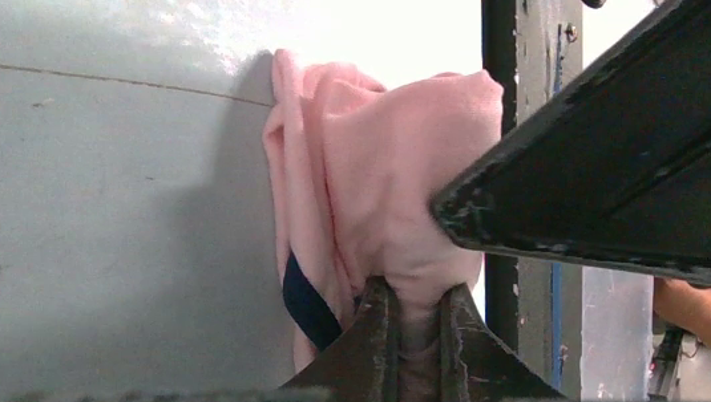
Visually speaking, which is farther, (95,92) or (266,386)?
(266,386)

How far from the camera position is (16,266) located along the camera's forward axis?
88 millimetres

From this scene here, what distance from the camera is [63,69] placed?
0.306ft

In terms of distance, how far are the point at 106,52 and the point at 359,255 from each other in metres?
0.064

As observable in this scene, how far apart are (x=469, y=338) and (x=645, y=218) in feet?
0.135

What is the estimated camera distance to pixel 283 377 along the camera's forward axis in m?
0.133

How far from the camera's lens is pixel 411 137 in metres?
0.124

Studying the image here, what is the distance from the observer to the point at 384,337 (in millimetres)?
101

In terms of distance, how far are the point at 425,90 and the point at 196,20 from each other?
0.047 m

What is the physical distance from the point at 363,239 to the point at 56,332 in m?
0.061

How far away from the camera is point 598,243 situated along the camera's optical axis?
0.108 metres

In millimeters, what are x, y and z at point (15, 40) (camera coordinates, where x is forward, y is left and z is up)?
(88, 47, 23)

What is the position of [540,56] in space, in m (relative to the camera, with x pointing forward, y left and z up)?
(0.285, -0.095, 0.074)

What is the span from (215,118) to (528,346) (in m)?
0.215

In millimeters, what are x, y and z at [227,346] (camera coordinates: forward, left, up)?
(120, 26, -30)

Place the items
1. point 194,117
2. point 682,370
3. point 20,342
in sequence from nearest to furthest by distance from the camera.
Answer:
1. point 20,342
2. point 194,117
3. point 682,370

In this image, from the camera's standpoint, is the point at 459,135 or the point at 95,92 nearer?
the point at 95,92

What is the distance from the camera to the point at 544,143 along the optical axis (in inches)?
4.29

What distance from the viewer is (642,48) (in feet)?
0.318

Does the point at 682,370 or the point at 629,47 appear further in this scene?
the point at 682,370

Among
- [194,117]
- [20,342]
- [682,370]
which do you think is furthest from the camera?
[682,370]

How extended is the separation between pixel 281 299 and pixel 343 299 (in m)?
0.014

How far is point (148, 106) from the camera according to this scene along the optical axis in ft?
0.344
